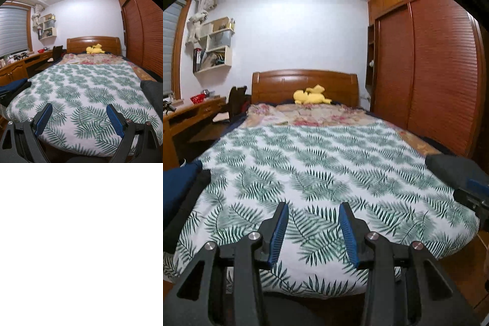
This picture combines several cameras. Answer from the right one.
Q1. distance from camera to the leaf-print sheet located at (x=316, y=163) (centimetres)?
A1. Around 63.0 centimetres.

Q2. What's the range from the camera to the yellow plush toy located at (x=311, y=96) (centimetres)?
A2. Approximately 176.7 centimetres.

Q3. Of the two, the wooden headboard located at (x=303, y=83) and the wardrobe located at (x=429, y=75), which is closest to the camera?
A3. The wardrobe.

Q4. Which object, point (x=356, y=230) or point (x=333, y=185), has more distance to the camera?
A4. Probably point (x=333, y=185).

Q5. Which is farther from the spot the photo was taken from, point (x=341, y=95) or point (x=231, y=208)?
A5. My answer is point (x=341, y=95).

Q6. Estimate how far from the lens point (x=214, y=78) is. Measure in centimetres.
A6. 154.4 centimetres, roughly.

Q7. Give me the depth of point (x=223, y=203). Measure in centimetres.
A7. Somewhere near 35.8 centimetres.

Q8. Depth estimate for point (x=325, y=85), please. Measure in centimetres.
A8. About 189.9 centimetres from the camera.

